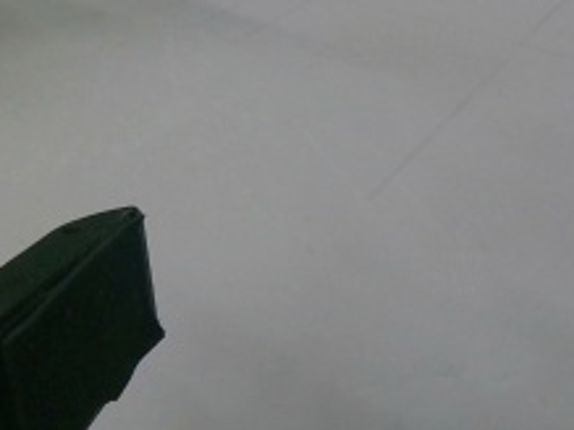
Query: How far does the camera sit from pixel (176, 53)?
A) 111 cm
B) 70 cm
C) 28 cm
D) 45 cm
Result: C
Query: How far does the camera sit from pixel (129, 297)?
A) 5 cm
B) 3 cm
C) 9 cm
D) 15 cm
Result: C
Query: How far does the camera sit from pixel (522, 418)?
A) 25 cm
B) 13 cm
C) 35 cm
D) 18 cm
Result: B
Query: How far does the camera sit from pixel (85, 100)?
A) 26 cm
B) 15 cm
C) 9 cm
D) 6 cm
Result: A
